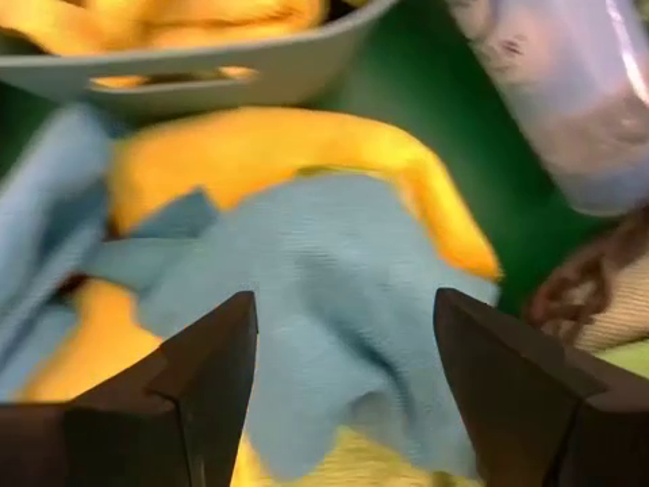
<question>Please determine how far apart the light blue towel at (317, 272) and the yellow towel at (277, 156) are. Report lengths in cm.</question>
<answer>8.7 centimetres</answer>
<question>How far is the yellow towel at (277, 156) from where the picture was taken in cm?</question>
<answer>21.2 centimetres</answer>
<question>I need the actual distance from the spot at pixel (592, 34) to the spot at pixel (11, 317), not the on-screen one. Report lengths in cm.</question>
<answer>26.0 centimetres</answer>
<question>I'm trying to tell which is farther from the camera, the spot at pixel (614, 279) or the spot at pixel (340, 340).</question>
<answer>The spot at pixel (614, 279)</answer>
<question>Less than 8 centimetres from the camera: is that where the light blue towel at (317, 272) is? Write 1 for yes and 0 for no.</question>
<answer>0</answer>
<question>Which is further into the scene, the spot at pixel (83, 119) or the spot at pixel (592, 34)?</question>
<answer>The spot at pixel (592, 34)</answer>
<question>Need depth of the spot at pixel (258, 91) from the camera. Report lengths in cm.</question>
<answer>18.6 centimetres</answer>
<question>Depth reading at the spot at pixel (11, 317) in cm?</question>
<answer>16.2 centimetres</answer>
